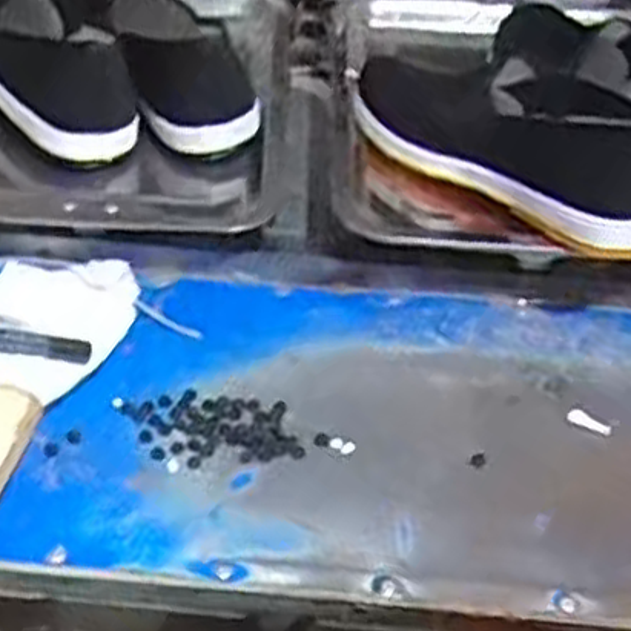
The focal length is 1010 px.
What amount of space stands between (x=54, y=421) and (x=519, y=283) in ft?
1.033

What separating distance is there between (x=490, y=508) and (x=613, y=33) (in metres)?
0.430

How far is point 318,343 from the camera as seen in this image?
0.662m

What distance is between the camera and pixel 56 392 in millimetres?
604

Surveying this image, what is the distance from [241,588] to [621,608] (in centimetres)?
19.1

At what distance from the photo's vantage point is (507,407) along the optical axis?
641 millimetres

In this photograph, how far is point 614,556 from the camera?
0.546 meters

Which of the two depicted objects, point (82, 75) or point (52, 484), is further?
point (82, 75)

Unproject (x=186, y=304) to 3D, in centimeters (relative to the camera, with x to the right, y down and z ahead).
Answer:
(-8.6, -0.7, 67.3)

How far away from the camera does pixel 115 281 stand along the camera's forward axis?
667mm

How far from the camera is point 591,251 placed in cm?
64.2

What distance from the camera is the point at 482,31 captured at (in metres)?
0.945

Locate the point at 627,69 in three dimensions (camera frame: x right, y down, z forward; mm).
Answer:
(240, -189, 821)

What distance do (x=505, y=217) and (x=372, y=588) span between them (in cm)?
28.6

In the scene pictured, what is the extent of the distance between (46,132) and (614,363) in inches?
16.37

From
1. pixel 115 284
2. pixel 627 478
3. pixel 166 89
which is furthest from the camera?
pixel 166 89

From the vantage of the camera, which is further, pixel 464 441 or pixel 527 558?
pixel 464 441

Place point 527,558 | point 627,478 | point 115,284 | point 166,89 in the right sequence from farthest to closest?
point 166,89
point 115,284
point 627,478
point 527,558

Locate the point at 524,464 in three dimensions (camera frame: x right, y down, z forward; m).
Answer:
(0.121, 0.087, 0.596)

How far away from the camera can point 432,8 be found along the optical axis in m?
0.974

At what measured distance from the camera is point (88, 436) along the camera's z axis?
580mm

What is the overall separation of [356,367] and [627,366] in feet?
0.585
